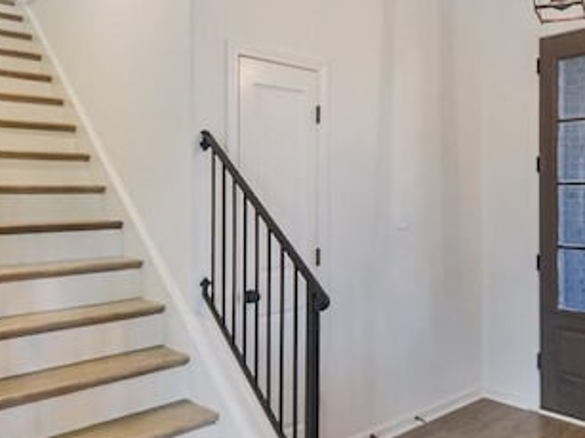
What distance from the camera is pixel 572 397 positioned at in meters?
3.68

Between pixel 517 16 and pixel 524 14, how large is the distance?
0.06m

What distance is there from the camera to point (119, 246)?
3.48 m

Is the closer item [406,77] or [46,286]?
[46,286]

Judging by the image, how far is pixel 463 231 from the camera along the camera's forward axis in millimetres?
4104

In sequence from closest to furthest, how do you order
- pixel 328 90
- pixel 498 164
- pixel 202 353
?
pixel 202 353
pixel 328 90
pixel 498 164

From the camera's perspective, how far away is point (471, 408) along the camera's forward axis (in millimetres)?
4037

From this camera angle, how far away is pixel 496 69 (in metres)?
4.01

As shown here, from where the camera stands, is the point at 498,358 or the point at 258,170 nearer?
the point at 258,170

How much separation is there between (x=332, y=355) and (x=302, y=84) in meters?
1.52

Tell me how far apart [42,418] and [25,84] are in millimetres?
2481

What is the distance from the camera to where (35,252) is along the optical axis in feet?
10.7

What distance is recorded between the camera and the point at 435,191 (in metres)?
3.92

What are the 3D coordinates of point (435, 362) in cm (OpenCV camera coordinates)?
(96, 96, 397)

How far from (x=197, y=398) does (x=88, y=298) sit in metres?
0.77

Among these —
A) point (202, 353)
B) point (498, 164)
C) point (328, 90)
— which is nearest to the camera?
point (202, 353)

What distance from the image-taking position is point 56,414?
8.60 ft

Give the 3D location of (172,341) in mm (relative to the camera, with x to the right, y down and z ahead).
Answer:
(-531, 561, 3025)

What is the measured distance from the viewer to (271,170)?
10.4ft

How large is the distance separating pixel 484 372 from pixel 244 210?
2429 millimetres

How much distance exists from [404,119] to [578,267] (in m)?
1.48

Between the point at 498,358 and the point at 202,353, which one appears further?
the point at 498,358

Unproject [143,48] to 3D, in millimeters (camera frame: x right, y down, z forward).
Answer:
(-764, -912, 3284)
